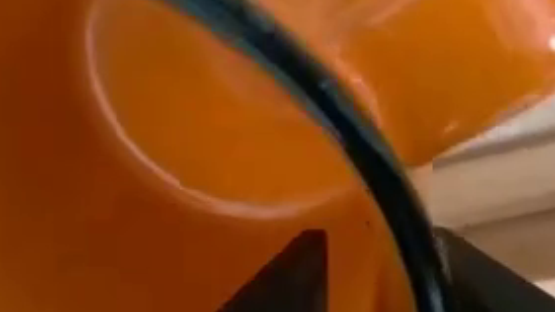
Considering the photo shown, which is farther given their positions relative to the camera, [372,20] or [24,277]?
[24,277]

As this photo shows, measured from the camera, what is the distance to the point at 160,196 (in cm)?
13.7

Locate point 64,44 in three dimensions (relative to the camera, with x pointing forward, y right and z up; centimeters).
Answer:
(12.4, -4.1, 2.1)

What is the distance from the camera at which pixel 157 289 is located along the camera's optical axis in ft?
0.418

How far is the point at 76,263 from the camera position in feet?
0.409

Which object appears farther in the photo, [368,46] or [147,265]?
[147,265]

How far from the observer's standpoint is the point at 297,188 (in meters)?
0.133

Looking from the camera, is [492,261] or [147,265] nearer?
[492,261]

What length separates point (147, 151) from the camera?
0.137 meters

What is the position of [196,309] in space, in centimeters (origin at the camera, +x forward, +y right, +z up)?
(12.6, -1.6, -3.0)

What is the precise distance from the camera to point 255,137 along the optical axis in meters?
0.132

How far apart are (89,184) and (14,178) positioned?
1.5cm

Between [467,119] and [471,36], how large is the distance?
0.012 m

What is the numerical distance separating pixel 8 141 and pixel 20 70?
0.044ft

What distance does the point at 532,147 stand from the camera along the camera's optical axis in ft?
0.527

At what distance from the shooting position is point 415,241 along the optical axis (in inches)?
2.75
